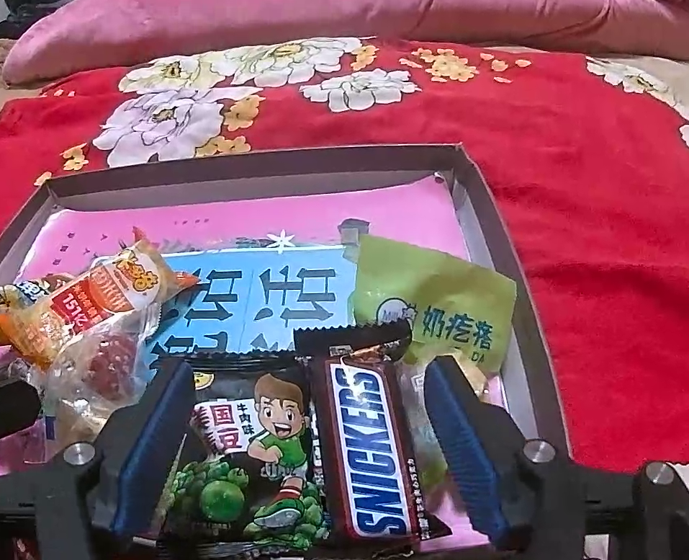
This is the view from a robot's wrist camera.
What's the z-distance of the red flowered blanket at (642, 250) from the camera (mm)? It's about 215 mm away.
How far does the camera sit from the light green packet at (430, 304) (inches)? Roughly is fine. The light green packet at (430, 304) sits about 7 in away.
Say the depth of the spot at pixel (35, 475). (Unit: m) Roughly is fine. I'd estimate 0.06 m.
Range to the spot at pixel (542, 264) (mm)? Roughly 219 mm.
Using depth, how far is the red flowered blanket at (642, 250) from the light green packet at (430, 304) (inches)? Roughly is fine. 6 in or so.
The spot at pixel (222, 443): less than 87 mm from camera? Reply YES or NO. NO
